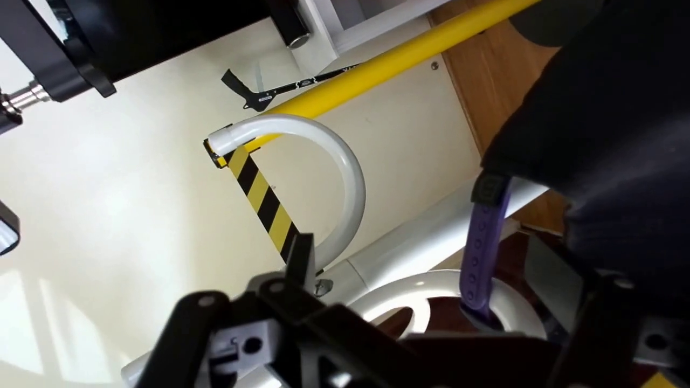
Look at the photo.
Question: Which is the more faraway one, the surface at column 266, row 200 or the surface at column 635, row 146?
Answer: surface at column 266, row 200

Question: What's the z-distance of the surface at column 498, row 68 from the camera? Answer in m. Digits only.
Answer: 1.566

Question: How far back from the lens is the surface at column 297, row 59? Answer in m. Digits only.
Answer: 1.473

